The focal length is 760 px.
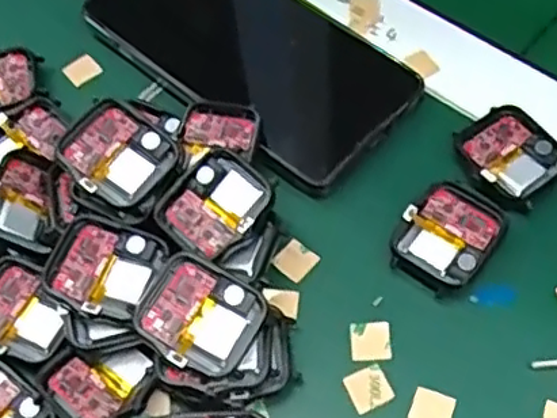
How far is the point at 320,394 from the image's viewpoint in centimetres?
29.4

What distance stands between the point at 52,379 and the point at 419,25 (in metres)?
0.238

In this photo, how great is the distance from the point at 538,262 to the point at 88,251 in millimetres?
182

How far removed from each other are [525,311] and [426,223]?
5.3cm

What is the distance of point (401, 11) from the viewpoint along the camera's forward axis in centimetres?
38.4

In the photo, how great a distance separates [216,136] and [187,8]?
3.77 inches

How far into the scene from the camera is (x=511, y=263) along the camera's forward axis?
309 millimetres

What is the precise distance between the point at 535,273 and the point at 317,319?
91mm

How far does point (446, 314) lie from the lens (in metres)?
0.302

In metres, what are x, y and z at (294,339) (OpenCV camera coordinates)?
(0.007, 0.053, 0.306)

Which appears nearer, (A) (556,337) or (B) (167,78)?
(A) (556,337)

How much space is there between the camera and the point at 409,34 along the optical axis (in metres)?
0.375

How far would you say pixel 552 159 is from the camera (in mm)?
324

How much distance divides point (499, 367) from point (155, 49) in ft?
0.746

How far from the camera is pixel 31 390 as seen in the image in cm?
29.6

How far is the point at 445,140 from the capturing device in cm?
34.1

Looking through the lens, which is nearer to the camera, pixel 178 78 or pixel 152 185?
pixel 152 185

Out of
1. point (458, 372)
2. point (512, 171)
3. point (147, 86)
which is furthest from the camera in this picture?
point (147, 86)

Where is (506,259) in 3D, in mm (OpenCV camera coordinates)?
(94, 21, 310)

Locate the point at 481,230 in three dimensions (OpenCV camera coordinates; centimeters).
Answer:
(8.4, 0.9, 31.1)

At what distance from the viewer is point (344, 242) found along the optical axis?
12.75 inches

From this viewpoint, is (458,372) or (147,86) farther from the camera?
(147,86)

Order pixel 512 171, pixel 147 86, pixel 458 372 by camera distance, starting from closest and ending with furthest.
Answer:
pixel 458 372 < pixel 512 171 < pixel 147 86
